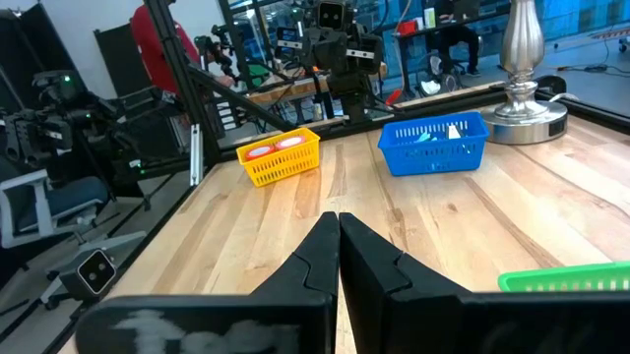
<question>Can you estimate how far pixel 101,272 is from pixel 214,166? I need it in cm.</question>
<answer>41.2 cm</answer>
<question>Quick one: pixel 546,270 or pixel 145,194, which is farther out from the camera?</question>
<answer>pixel 145,194</answer>
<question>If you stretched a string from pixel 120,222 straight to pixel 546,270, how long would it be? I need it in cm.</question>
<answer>318.8 cm</answer>
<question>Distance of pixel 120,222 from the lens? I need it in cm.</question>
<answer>278.0 cm</answer>
